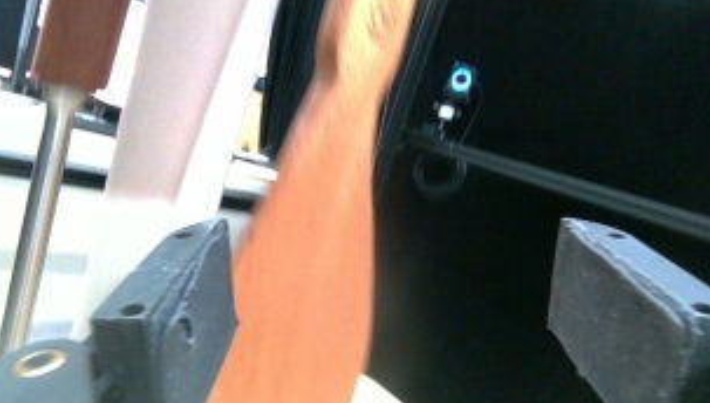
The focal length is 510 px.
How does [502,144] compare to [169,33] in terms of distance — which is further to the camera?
[502,144]

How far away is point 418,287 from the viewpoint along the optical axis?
142.7cm

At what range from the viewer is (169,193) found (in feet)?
0.491

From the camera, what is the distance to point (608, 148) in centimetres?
113.7

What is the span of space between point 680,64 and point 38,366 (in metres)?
1.259

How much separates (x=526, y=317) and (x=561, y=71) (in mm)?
591

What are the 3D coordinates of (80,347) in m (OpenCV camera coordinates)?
(-0.035, 0.019, 0.064)

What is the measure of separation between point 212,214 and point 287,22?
1962mm

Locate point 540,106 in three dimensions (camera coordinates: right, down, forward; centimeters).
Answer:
(44.8, -23.0, 124.6)

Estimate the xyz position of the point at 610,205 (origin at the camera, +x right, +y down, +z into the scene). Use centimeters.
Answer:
(55.3, 0.8, 110.8)

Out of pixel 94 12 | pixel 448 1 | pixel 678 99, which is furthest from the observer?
pixel 448 1

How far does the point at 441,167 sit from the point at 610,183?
43.8 centimetres

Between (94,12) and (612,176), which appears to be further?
(612,176)

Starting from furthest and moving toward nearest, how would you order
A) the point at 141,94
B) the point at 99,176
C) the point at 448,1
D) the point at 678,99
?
the point at 448,1
the point at 678,99
the point at 99,176
the point at 141,94

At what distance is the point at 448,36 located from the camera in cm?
142.7

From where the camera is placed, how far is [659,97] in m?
1.080

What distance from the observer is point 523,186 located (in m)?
1.264

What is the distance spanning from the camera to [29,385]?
5.7 centimetres

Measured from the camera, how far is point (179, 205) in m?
0.151

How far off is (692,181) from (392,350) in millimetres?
855

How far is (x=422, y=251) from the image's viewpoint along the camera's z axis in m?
1.430

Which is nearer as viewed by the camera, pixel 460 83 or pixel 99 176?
pixel 99 176

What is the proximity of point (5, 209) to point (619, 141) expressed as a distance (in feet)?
4.732
